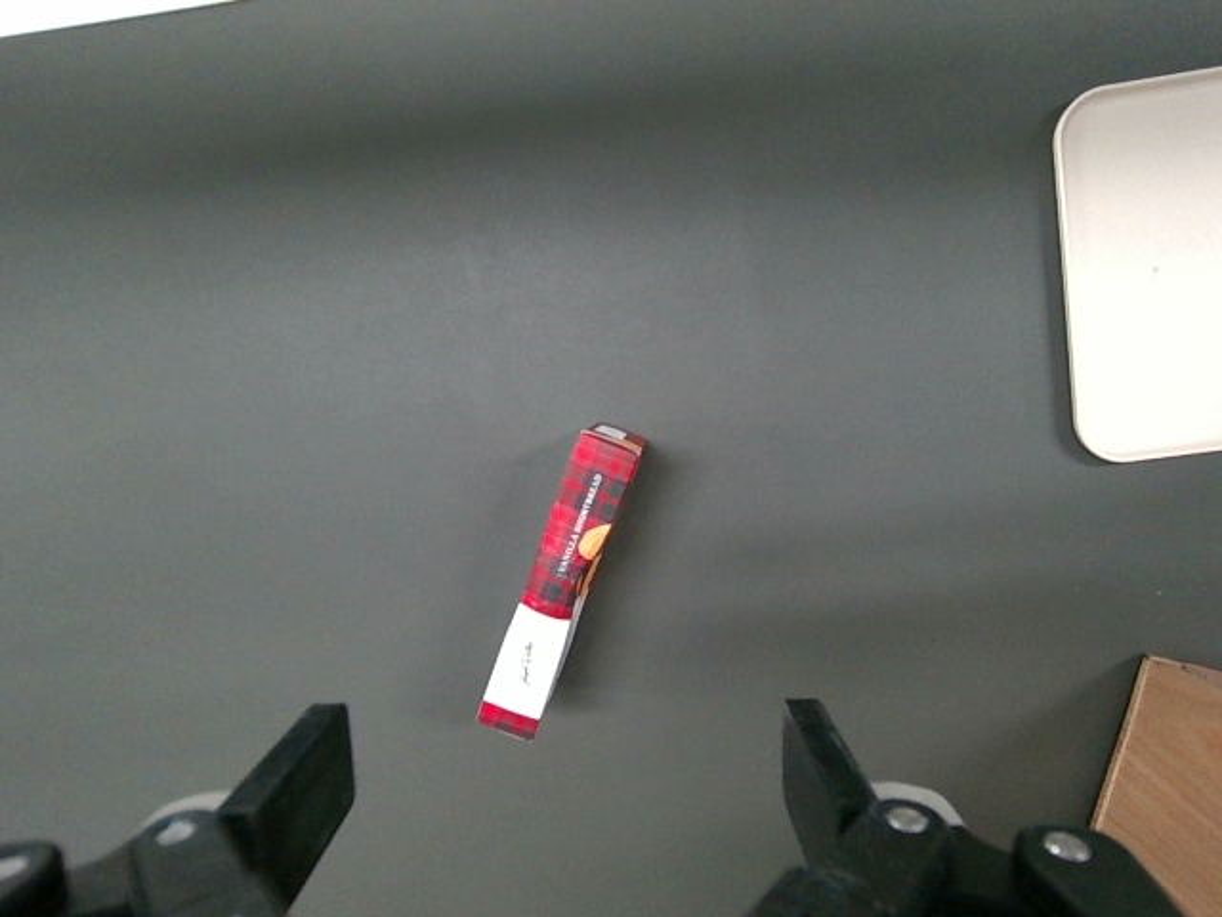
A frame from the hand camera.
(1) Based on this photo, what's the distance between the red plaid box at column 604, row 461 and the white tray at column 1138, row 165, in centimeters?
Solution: 43.9cm
